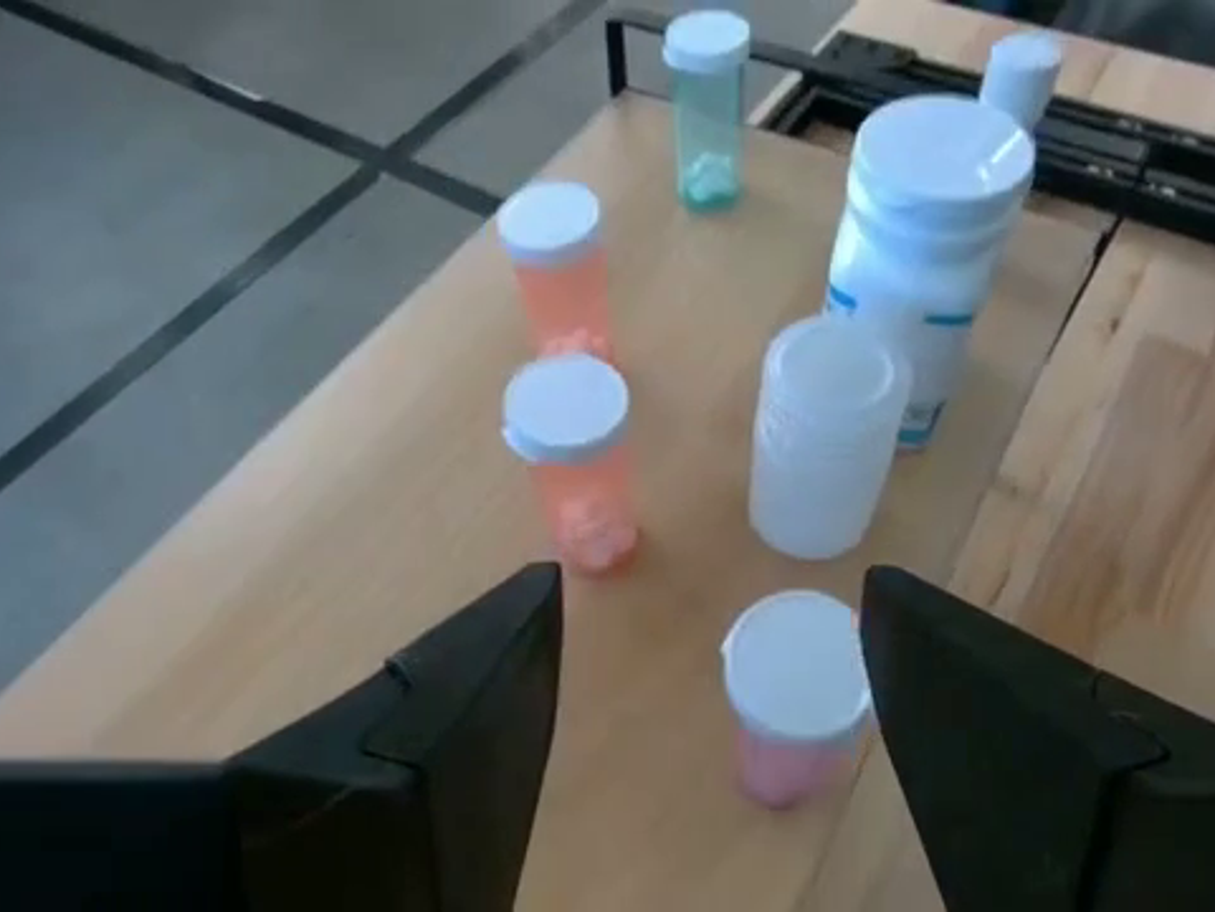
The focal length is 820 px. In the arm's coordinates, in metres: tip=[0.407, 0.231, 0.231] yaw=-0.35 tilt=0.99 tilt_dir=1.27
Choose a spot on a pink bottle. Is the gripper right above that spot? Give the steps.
Pink bottle: pixel (791, 649)
Where the gripper would land: (730, 708)
Error right in the picture ≈ 0.012 m
Error up in the picture ≈ 0.009 m
Picture right, in the arm's axes = (cos(yaw), sin(yaw)) = (cos(-0.35), sin(-0.35)) = (0.939, -0.343)
Picture up, in the arm's axes = (-sin(yaw), cos(yaw)) = (0.343, 0.939)
Move = error right * picture right + error up * picture up = 0.012 * (0.939, -0.343) + 0.009 * (0.343, 0.939) = (0.014, 0.004) m
Goal = tip + move = (0.407, 0.231) + (0.014, 0.004) = (0.421, 0.235) m
Length of the move = sqrt(0.014^2 + 0.004^2) = 0.015 m
Lined up (within 0.02 m)? 0.015 < 0.02, so yes
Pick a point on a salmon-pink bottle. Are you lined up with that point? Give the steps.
Salmon-pink bottle: pixel (565, 401)
Where the gripper would land: (730, 708)
Error right in the picture ≈ -0.032 m
Error up in the picture ≈ 0.066 m
Picture right, in the arm's axes = (cos(yaw), sin(yaw)) = (cos(-0.35), sin(-0.35)) = (0.939, -0.343)
Picture up, in the arm's axes = (-sin(yaw), cos(yaw)) = (0.343, 0.939)
Move = error right * picture right + error up * picture up = -0.032 * (0.939, -0.343) + 0.066 * (0.343, 0.939) = (-0.007, 0.073) m
Goal = tip + move = (0.407, 0.231) + (-0.007, 0.073) = (0.400, 0.304) m
Length of the move = sqrt((-0.007)^2 + 0.073^2) = 0.073 m
Lined up (within 0.02 m)? 0.073 >= 0.02, so no
